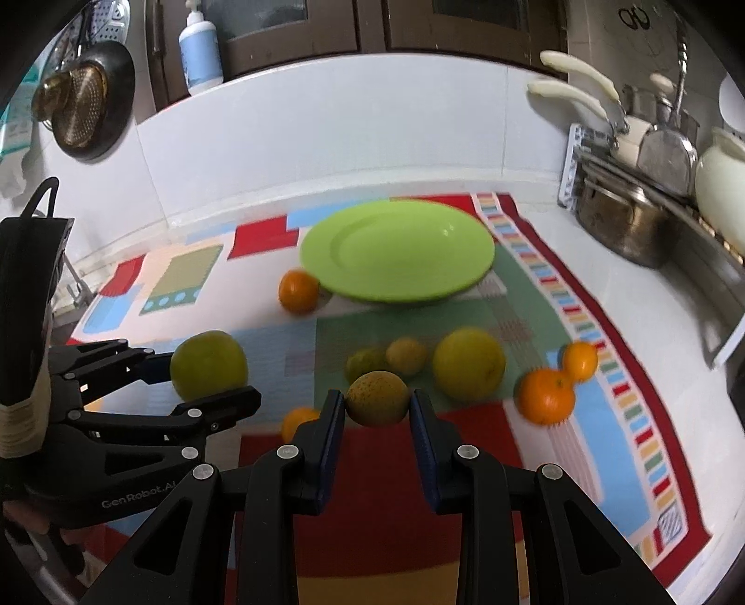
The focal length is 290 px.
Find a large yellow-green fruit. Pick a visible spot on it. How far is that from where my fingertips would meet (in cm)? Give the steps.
Where the fingertips would meet: pixel (379, 399), depth ≈ 12.9 cm
Large yellow-green fruit: pixel (469, 362), depth ≈ 16.4 cm
Forward = object depth - fingertip depth = 16.4 - 12.9 = 3.5 cm
Right of the fingertips ≈ 5.4 cm
Down from the fingertips ≈ -1.1 cm
Straight-line distance = √(forward² + right² + down²) = √(3.5² + 5.4² + (-1.1)²) = 6.5 cm
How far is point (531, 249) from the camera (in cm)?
32.2
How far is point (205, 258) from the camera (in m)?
0.368
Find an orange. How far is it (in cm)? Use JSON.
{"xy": [544, 399], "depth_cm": 15.4}
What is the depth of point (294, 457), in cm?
7.4
